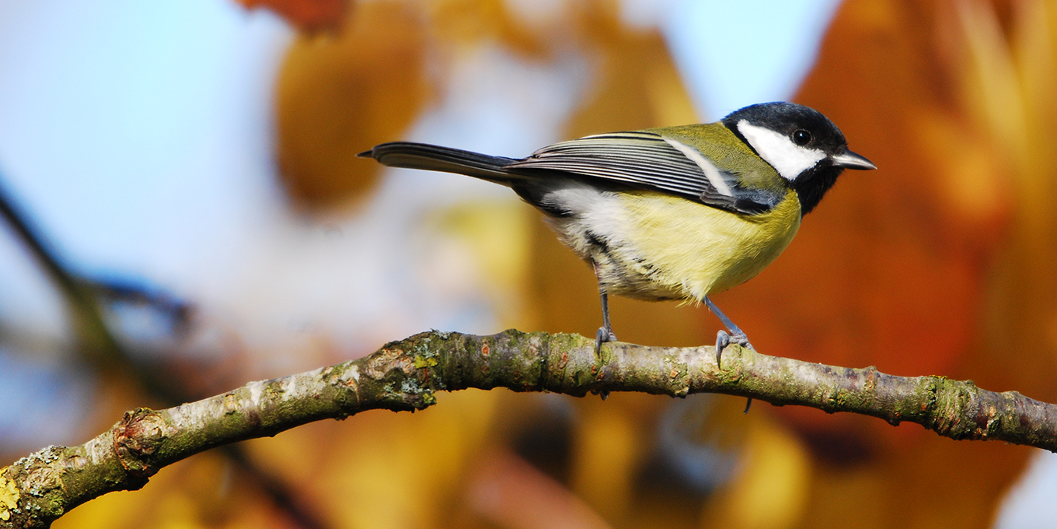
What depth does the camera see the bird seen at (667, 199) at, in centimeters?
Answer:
21.0 cm
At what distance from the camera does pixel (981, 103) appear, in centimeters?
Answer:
28.6 cm
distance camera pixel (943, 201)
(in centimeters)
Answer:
28.0 cm
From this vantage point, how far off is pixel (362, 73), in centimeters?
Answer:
24.8 cm
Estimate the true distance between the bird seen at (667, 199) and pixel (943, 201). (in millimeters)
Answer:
129 mm
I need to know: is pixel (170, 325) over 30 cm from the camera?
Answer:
No
